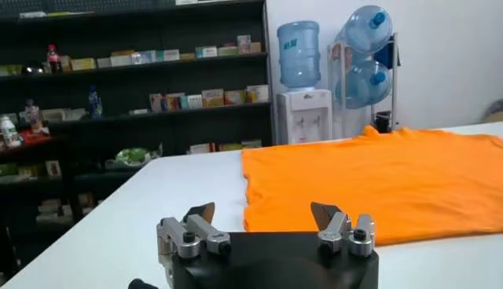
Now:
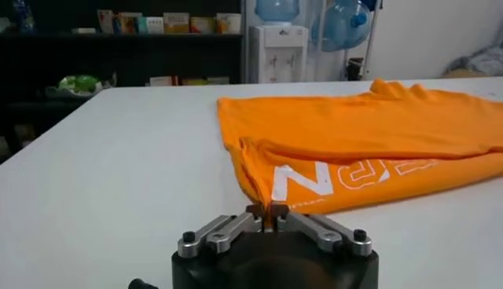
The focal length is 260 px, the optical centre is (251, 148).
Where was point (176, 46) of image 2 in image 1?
[213, 117]
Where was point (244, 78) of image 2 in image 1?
[274, 140]
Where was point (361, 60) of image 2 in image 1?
[388, 113]
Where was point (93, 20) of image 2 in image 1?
[145, 103]
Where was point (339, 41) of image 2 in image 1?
[362, 98]
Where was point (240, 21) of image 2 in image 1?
[267, 91]
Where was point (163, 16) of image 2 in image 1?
[201, 93]
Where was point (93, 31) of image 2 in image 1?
[146, 111]
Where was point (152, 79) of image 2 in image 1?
[192, 147]
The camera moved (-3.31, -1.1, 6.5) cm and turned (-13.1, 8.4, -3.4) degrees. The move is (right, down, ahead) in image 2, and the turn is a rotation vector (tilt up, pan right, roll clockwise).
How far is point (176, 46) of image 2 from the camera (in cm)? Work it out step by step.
Same point in image 1: (213, 117)
Lens distortion: small
Corrected for the turn = (213, 117) rotated by (13.1, -8.4, 3.4) degrees = (173, 48)
Shift in x = 173 - 176 = -3 px, too small to triangulate
Depth by eye ≈ 165.5 cm
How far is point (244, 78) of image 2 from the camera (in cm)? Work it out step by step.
Same point in image 1: (274, 140)
Lens distortion: small
Corrected for the turn = (274, 140) rotated by (13.1, -8.4, 3.4) degrees = (238, 79)
Shift in x = 238 - 244 = -6 px, too small to triangulate
Depth by eye ≈ 175.1 cm
